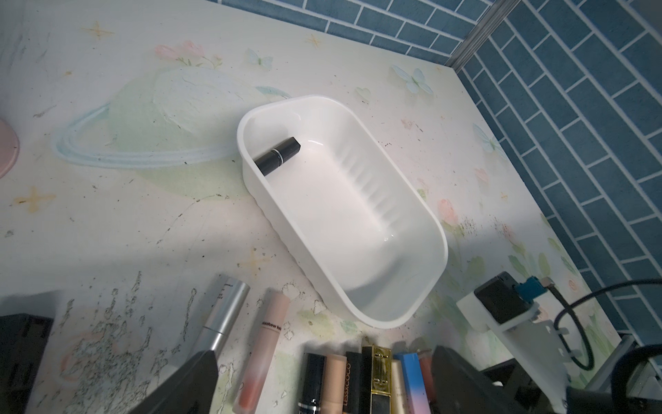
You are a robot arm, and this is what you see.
Side offset from my fingertips to the pale pink gloss tube?
Left 5.5 centimeters
What's the image-vertical offset of the pale pink gloss tube from the gripper's line in the wrist camera?
Down 10.3 centimeters
How much does the wrist need to advance for the fingertips to be even with the pale pink gloss tube?
Roughly 6.9 centimeters
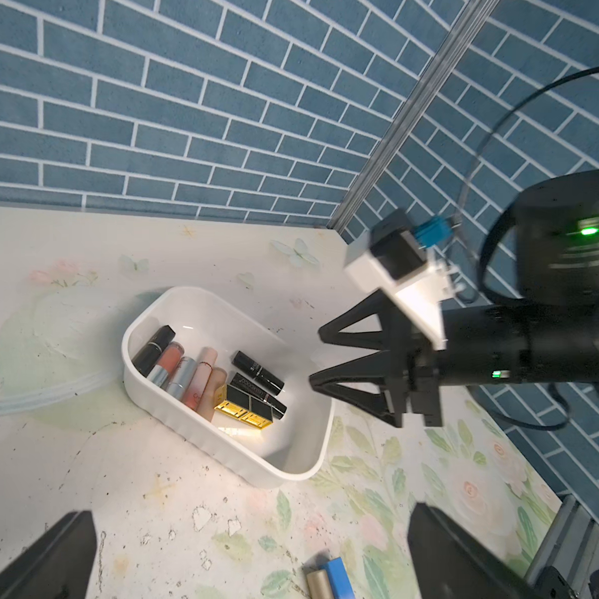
Side offset from my fingertips to the white storage box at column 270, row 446?
Right 2.4 centimeters
How much does the wrist need to advance for the fingertips to be even with the white storage box?
Roughly 24.4 centimeters
